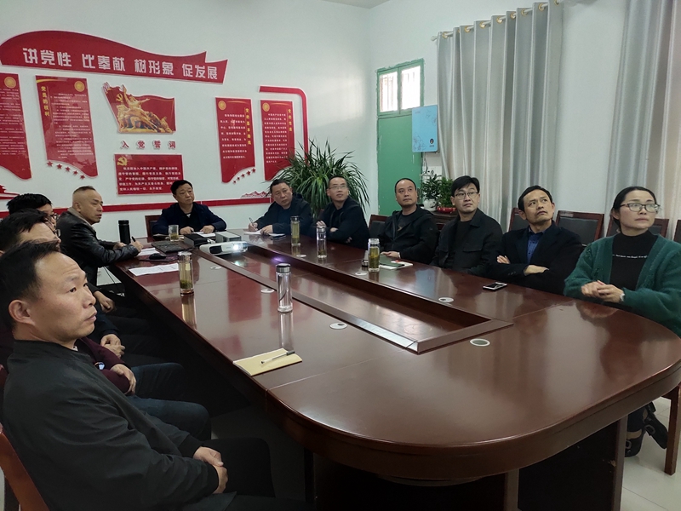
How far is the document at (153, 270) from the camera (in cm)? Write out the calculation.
Endpoints: (131, 272), (178, 266)
Real span ≈ 32.2 cm
Apparent span = √((178 − 131)² + (272 − 266)²) = 47 px
Focal length ≈ 450 px
Distance = focal length × real span / apparent span = 450 × 32.2 / 47 = 308.3 cm
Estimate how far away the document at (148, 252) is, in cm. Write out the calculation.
Endpoints: (137, 254), (158, 251)
Real span ≈ 16.4 cm
Apparent span = √((158 − 137)² + (254 − 251)²) = 21 px
Distance = focal length × real span / apparent span = 450 × 16.4 / 21 = 351.4 cm
